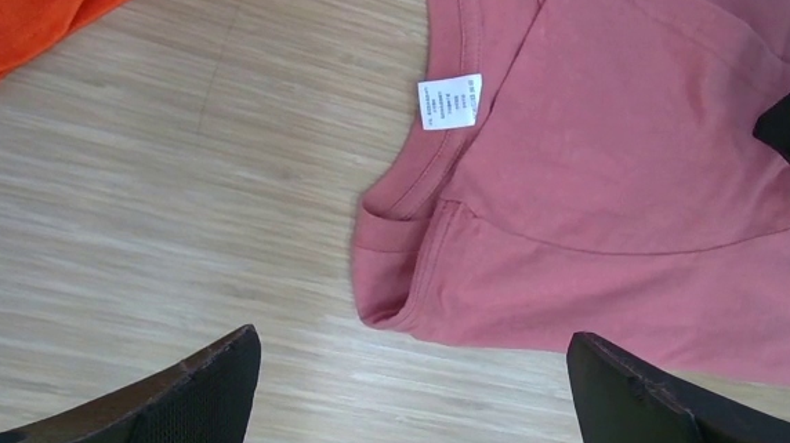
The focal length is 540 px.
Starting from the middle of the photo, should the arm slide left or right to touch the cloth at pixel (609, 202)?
Right.
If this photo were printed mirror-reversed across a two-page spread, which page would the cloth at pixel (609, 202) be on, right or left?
Left.
